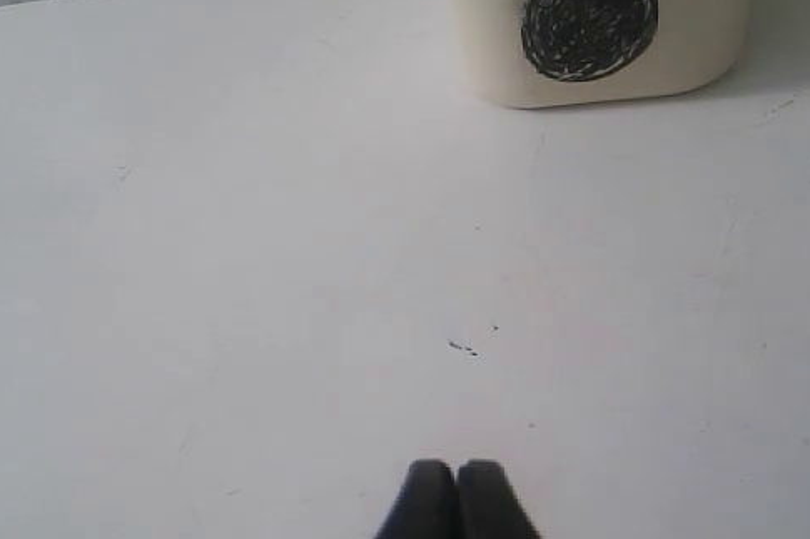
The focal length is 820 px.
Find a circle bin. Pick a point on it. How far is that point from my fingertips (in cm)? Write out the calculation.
Where the fingertips would meet: at (454, 520), depth ≈ 12.0 cm
Circle bin: at (567, 20), depth ≈ 35.3 cm
Forward = object depth - fingertip depth = 35.3 - 12.0 = 23.3 cm
Right of the fingertips ≈ 5.1 cm
Down from the fingertips ≈ -15.2 cm
Straight-line distance = sqrt(forward^2 + right^2 + down^2) = sqrt(23.3^2 + 5.1^2 + (-15.2)^2) = 28.3 cm
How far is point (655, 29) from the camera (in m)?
0.356
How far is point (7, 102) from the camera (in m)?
0.537
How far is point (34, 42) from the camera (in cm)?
62.0
